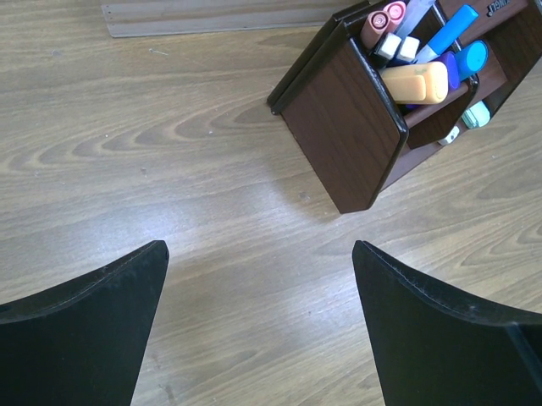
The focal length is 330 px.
Q: tcp to the small whitish eraser block at <409, 46> along the approach axis, how far
(Unit: centimeters)
A: 11.8
Q: sideways move needed to align with the small whitish eraser block at <409, 46>, in centimeters?
A: right 8.8
Q: How far ahead of the fingertips is the organizer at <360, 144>, measured along the gripper's pointing direction, in centimeters?
A: 11.4
Q: Is the tool tip left of the organizer?
A: Yes
